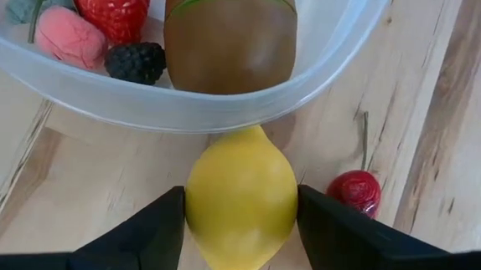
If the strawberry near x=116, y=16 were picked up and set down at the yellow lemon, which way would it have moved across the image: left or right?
Right.
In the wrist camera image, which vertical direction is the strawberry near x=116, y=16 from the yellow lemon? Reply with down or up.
Up.
